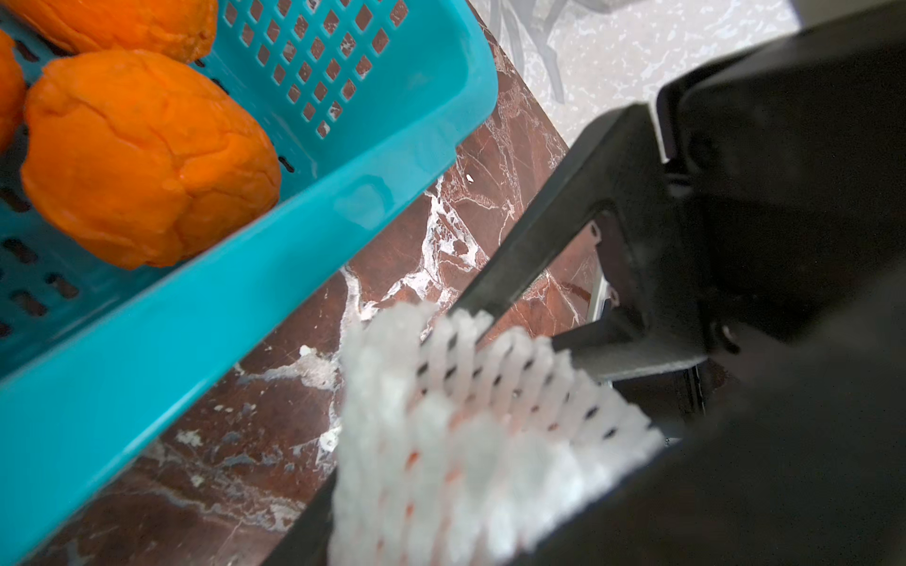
Query: moving the gripper right: does that increase its distance from the blue basket @ (366, 103)? Write 1 for yes and 0 for no.
Result: 1
Query: Keeping the blue basket @ (366, 103) where it is, which way must the orange @ (152, 166) be moved to reach it, right or left?
Result: Right.
Query: Hey, if I want the gripper to keep clear of the orange @ (152, 166), should it head down or up in the picture?
Result: Down.
